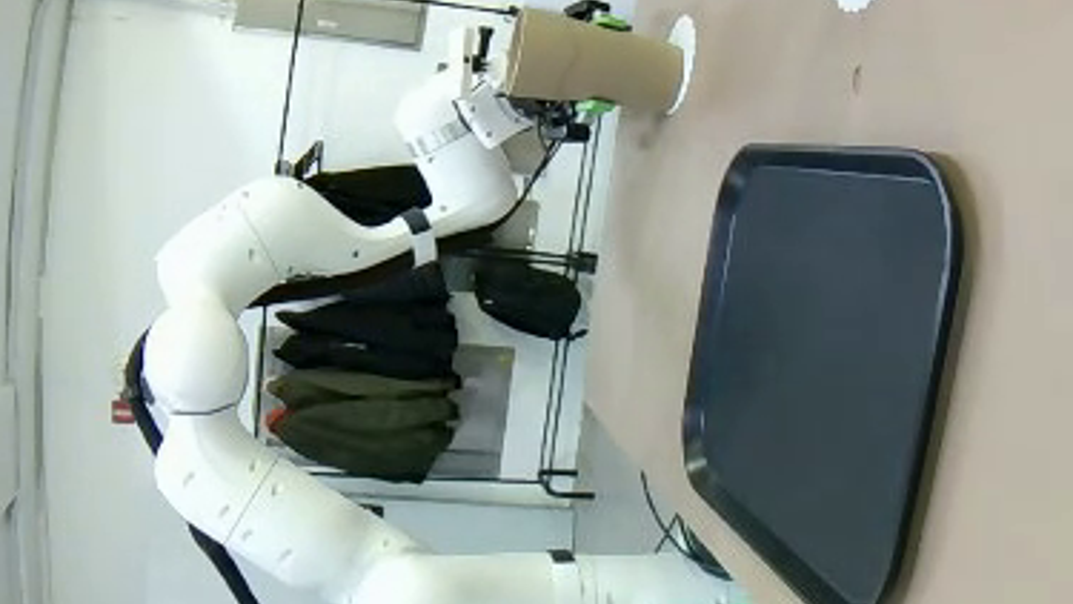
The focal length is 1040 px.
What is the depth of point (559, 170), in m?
4.330
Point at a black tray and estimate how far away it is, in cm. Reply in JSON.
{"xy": [834, 267], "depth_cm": 62.4}
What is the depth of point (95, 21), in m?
3.562
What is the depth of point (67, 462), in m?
4.056
